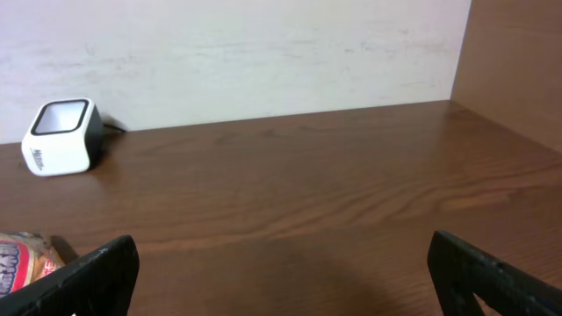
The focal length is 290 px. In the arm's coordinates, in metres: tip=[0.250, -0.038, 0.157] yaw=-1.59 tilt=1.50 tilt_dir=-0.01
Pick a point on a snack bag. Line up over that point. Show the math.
Snack bag: at (30, 259)
Spot straight below the gripper: below the picture
Error right in the picture ≈ -0.224 m
Error up in the picture ≈ 0.105 m
Picture right, in the arm's axes = (cos(yaw), sin(yaw)) = (cos(-1.59), sin(-1.59)) = (-0.019, -1.000)
Picture up, in the arm's axes = (-sin(yaw), cos(yaw)) = (1.000, -0.019)
Move = error right × picture right + error up × picture up = -0.224 × (-0.019, -1.000) + 0.105 × (1.000, -0.019) = (0.109, 0.222) m
Goal = tip + move = (0.250, -0.038) + (0.109, 0.222) = (0.359, 0.184) m
Length of the move = √(0.109² + 0.222²) = 0.247 m
Lined up to begin with (within 0.02 m)? 0.247 ≥ 0.02, so no
